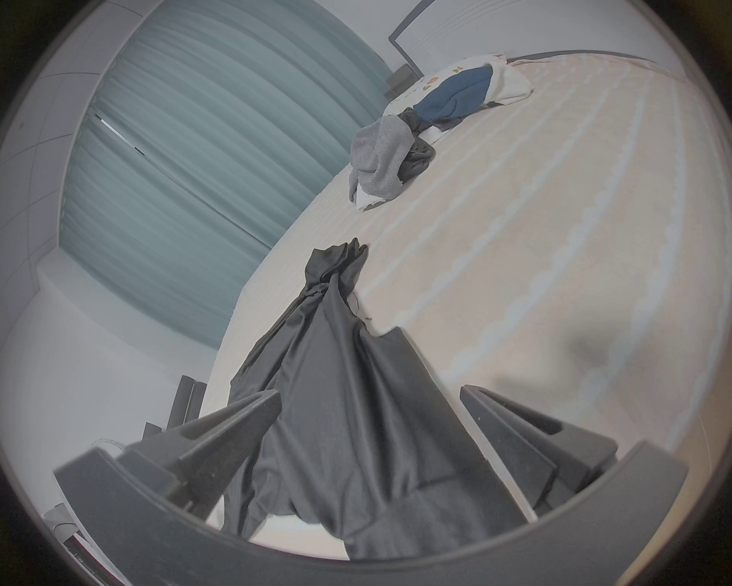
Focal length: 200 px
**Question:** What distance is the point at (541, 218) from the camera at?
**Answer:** 13.7cm from the camera.

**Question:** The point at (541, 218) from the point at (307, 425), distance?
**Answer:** Roughly 32.9cm in a straight line.

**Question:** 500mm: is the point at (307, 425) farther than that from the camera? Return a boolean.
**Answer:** False

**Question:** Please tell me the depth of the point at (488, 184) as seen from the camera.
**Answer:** Its depth is about 20.3cm.

